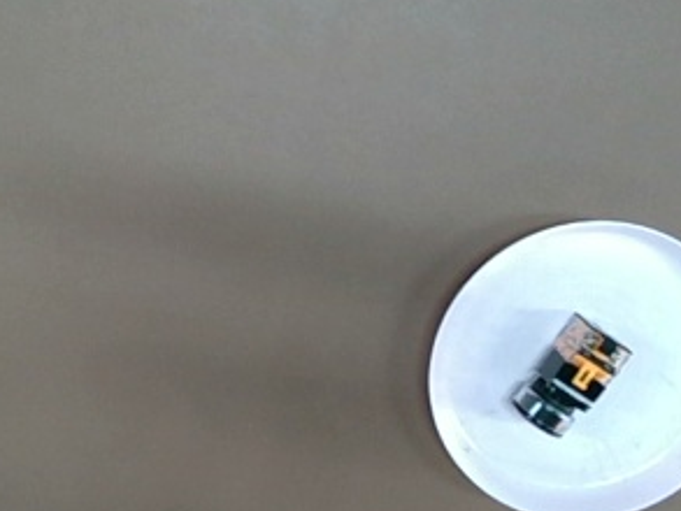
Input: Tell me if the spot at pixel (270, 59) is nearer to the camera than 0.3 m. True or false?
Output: False
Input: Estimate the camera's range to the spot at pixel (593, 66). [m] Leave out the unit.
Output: 0.52
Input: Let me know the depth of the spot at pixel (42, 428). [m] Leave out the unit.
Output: 0.55
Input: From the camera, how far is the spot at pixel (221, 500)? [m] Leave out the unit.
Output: 0.57
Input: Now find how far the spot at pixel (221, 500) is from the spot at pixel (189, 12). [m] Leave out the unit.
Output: 0.30
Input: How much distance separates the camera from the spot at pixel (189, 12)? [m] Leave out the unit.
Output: 0.51
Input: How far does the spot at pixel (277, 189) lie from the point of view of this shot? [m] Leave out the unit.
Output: 0.53
